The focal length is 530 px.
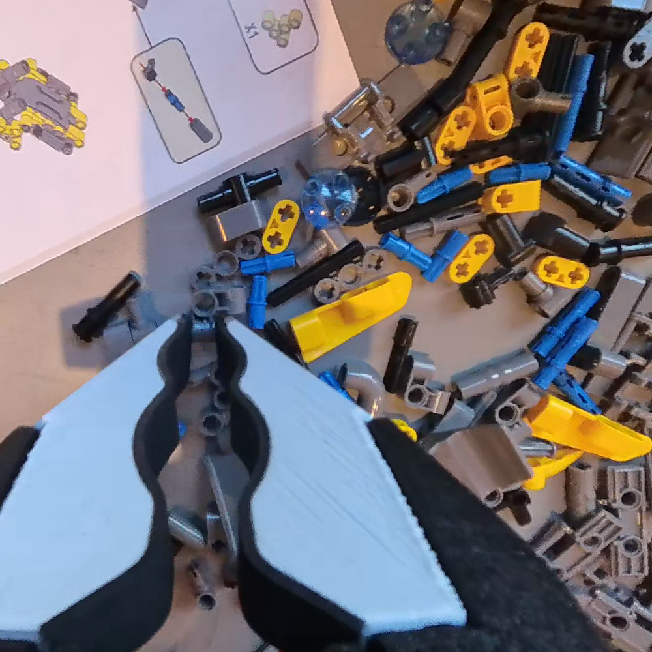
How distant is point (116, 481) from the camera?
0.076 meters

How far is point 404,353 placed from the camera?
16.9cm

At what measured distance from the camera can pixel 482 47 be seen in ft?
0.525

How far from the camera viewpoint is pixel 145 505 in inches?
2.86

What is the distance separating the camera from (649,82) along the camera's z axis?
0.170 metres

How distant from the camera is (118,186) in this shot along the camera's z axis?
0.475 feet

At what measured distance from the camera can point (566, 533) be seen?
0.634 feet

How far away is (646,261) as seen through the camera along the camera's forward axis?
0.188 metres
